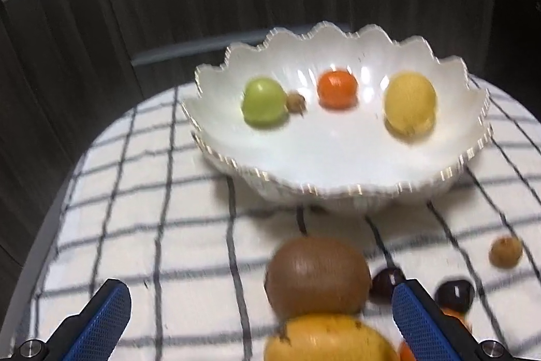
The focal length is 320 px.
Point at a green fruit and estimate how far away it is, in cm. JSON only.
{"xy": [263, 101], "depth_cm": 30.6}
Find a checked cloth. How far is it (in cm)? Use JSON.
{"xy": [172, 232], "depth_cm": 25.8}
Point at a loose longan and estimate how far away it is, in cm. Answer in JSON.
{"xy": [506, 250], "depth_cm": 17.9}
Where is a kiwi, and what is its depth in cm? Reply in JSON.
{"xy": [317, 277], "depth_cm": 16.6}
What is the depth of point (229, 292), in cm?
21.4
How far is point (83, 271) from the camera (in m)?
0.238
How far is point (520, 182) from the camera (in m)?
0.239
